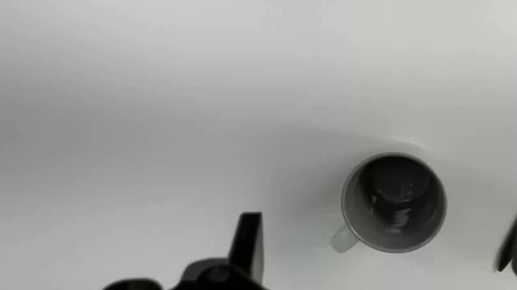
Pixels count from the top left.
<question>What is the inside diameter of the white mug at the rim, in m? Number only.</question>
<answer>0.078</answer>
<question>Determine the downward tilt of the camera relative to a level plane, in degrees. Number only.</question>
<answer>70</answer>
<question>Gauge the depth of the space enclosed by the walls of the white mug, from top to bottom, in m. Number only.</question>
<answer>0.122</answer>
